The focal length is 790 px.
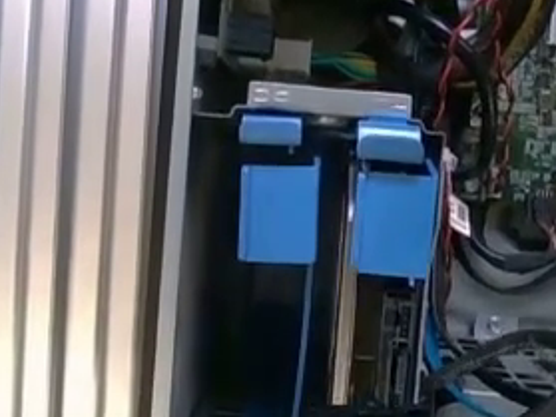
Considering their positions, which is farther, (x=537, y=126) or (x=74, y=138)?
(x=74, y=138)

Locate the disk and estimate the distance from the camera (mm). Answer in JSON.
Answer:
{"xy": [389, 252], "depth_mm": 203}

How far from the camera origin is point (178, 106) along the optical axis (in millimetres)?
202

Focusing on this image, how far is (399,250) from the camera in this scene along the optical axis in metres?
0.203

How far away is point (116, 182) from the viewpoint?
37.2 centimetres

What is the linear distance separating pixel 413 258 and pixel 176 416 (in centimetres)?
8.1

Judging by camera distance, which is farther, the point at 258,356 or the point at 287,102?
the point at 258,356

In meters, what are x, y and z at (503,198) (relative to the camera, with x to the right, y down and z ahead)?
(0.100, -0.004, 0.347)

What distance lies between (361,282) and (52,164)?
21.1cm

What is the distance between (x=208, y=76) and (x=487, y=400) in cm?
14.8

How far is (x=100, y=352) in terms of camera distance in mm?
374

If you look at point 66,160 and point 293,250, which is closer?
point 293,250

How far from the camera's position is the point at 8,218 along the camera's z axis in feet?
1.222

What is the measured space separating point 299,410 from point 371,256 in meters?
0.080

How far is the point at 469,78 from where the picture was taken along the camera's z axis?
0.964ft

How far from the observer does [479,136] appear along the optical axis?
307mm

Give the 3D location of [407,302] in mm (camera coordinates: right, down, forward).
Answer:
(34, 25, 209)

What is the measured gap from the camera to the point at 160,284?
8.01 inches
